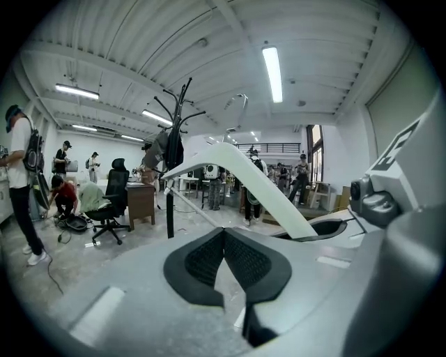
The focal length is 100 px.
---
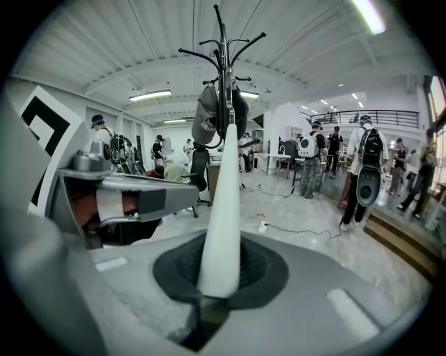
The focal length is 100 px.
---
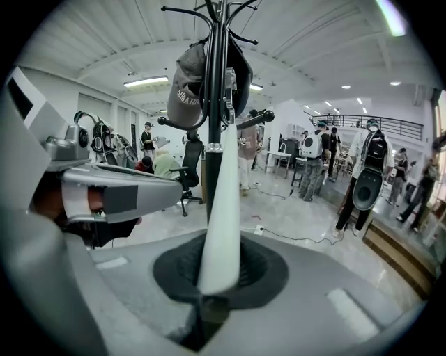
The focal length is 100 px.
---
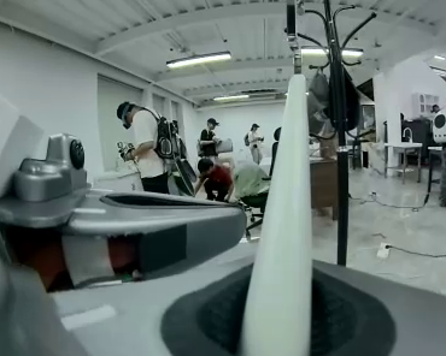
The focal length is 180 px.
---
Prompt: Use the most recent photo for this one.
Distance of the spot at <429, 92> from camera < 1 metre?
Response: no

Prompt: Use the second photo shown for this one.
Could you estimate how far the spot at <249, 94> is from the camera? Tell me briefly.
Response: Looks like 2.55 metres.

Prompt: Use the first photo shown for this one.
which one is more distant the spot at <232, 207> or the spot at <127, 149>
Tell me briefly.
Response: That would be the spot at <127, 149>.

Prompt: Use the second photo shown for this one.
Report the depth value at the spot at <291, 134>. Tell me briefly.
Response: The spot at <291, 134> sits about 4.26 metres away.

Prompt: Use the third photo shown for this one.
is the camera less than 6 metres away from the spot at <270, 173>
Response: yes

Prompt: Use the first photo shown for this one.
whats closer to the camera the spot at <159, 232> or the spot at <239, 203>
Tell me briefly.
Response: the spot at <159, 232>

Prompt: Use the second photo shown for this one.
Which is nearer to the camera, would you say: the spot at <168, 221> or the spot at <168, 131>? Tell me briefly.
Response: The closer one is the spot at <168, 221>.

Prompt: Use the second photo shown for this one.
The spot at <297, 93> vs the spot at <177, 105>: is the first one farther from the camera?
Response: no

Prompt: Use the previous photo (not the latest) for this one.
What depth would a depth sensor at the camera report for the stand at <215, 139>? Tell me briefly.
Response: Approximately 0.26 metres.

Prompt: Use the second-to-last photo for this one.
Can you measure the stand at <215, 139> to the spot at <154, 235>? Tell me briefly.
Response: approx 1.39 metres

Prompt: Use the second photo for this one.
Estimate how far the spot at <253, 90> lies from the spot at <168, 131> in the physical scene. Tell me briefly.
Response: Roughly 4.18 metres in a straight line.

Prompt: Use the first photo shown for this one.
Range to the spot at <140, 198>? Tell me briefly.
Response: The spot at <140, 198> sits about 1.54 metres away.

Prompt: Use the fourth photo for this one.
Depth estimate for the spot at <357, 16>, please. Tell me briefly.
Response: The spot at <357, 16> sits about 1.53 metres away.

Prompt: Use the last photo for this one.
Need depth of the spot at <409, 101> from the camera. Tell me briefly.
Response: Its depth is about 2.81 metres.

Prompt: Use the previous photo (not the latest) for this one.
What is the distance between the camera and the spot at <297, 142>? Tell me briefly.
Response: Depth: 3.23 metres.

